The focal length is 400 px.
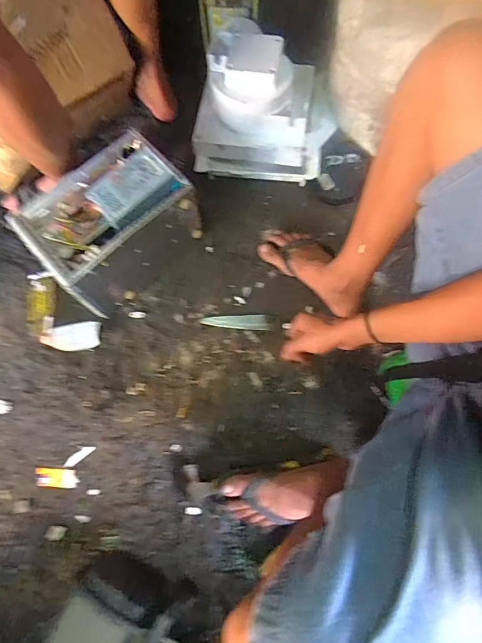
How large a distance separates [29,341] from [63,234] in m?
0.275

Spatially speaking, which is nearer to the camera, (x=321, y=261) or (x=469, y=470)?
(x=469, y=470)

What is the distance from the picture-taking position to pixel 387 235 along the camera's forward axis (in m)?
0.660

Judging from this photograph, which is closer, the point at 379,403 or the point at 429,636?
the point at 429,636

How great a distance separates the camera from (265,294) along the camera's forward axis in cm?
86.0

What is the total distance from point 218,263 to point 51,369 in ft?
1.343

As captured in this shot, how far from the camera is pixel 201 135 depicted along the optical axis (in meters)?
0.856

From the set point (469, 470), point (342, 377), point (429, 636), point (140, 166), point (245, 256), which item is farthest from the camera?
point (245, 256)

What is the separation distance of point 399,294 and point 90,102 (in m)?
0.751

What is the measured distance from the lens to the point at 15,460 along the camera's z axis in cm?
78.4

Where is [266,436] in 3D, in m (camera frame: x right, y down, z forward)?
(0.048, 0.222, 0.774)

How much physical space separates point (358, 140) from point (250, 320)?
479mm

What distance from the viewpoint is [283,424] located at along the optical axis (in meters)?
0.784

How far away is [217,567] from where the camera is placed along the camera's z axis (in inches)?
28.22

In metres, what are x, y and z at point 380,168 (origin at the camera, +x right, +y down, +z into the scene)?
(0.200, -0.219, 0.575)

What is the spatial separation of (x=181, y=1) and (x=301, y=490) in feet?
3.293

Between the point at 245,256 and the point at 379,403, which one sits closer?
the point at 379,403

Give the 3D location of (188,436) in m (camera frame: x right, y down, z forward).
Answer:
(-0.102, 0.223, 0.780)

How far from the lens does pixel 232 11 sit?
0.827 meters

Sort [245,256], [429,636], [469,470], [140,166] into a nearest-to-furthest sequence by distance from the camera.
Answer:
[429,636] < [469,470] < [140,166] < [245,256]

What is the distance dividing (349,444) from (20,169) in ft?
2.882

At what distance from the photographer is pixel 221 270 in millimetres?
871

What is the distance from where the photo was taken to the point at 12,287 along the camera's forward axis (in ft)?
2.892
